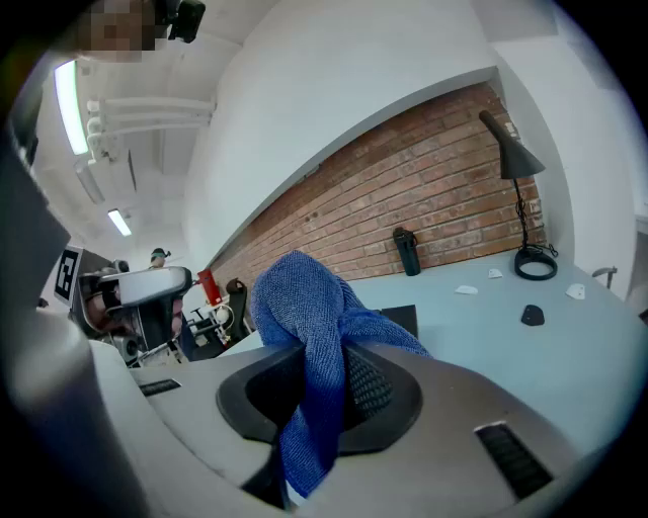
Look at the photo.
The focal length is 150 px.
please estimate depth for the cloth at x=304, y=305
9.4 cm

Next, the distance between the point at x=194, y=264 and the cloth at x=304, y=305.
444.9 cm

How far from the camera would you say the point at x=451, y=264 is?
54.4 cm

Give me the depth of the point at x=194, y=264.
314.0 cm

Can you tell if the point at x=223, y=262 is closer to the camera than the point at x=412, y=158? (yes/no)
No

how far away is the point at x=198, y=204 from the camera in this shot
183.8 cm

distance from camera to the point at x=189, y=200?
220.1 cm

